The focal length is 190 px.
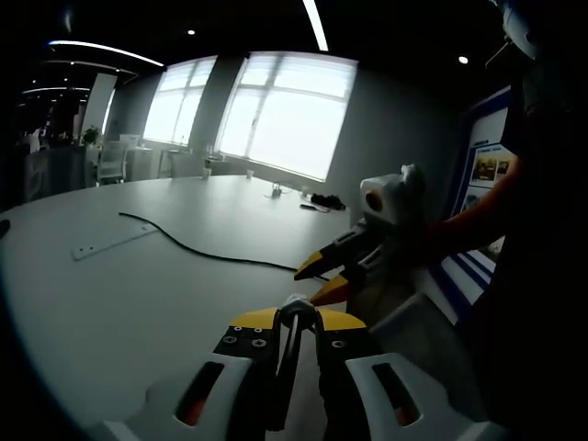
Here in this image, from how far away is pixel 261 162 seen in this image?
8.665ft

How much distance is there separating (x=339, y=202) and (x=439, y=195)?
130.2cm

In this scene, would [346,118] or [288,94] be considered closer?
[346,118]

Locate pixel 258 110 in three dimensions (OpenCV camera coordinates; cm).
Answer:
(-57.7, -167.4, 253.2)

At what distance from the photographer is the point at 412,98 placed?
5.691 feet

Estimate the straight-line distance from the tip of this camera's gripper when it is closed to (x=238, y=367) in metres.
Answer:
0.07

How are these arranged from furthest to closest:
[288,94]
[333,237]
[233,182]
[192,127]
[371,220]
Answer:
1. [192,127]
2. [288,94]
3. [233,182]
4. [333,237]
5. [371,220]

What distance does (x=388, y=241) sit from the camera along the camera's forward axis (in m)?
0.22

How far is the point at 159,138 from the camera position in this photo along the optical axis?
3307 mm

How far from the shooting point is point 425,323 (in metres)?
0.22

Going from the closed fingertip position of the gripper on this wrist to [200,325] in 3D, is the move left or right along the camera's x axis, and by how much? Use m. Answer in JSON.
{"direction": "left", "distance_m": 0.165}

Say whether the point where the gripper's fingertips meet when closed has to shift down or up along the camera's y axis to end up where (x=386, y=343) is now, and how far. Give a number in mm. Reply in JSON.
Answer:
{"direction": "down", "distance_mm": 152}

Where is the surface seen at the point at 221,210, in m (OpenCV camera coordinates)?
(-0.331, -0.051, 0.812)

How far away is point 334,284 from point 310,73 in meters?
2.92

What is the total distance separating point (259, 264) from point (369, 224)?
34.4cm

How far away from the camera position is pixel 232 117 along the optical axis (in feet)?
8.88

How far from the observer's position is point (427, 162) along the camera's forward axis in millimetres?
1833

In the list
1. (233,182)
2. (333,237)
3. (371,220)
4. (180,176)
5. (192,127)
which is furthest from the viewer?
(192,127)

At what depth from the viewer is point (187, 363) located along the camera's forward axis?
18.9 cm

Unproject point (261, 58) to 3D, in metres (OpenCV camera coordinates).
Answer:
(-0.593, -2.722, 2.332)

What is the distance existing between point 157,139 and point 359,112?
4246 millimetres

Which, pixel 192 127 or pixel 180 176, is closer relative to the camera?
pixel 180 176

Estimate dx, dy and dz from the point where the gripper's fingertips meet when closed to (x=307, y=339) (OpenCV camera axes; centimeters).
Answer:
(1.5, 15.3, 19.1)

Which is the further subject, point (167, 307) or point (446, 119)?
point (446, 119)

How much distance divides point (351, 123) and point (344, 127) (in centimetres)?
9.5

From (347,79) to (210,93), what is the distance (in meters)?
2.40

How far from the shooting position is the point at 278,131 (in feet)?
8.20
